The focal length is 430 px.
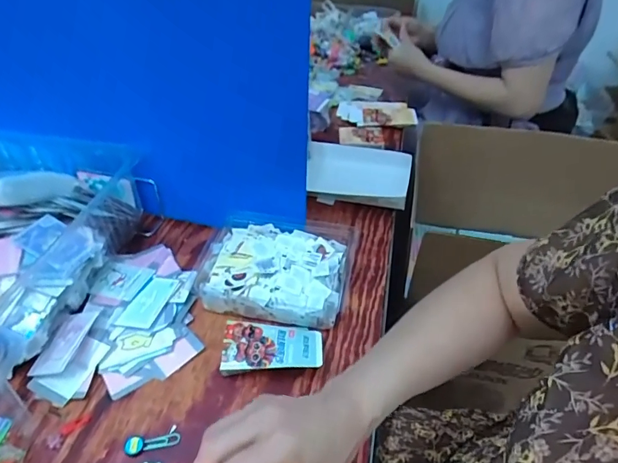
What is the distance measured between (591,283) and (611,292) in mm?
12

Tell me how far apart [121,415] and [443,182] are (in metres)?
0.763

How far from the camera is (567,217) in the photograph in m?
1.129

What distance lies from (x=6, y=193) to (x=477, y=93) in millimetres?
982

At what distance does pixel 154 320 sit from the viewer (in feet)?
1.860

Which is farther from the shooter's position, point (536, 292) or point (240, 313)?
point (240, 313)

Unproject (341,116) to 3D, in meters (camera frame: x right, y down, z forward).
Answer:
(0.085, -0.300, 1.125)

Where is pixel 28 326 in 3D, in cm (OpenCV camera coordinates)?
(-35.1, 11.9, 54.2)

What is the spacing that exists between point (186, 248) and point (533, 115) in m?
0.796

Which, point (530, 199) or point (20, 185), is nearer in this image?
point (20, 185)

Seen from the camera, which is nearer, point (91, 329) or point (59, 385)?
point (59, 385)

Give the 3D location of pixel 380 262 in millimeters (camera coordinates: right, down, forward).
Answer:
(112, 48, 681)

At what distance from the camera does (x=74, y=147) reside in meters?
0.698

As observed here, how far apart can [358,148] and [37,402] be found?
2.289 feet

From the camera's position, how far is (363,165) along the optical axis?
0.910 metres

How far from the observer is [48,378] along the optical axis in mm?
513

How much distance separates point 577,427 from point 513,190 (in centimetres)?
89.0

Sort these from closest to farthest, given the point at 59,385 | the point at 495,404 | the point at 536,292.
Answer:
the point at 536,292
the point at 59,385
the point at 495,404

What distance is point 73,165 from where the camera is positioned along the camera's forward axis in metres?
0.718

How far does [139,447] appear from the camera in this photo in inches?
18.11

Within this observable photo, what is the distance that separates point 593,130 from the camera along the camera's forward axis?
4.827 feet

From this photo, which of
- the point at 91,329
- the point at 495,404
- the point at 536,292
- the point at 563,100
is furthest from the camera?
the point at 563,100

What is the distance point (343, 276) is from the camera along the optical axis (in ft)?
2.052
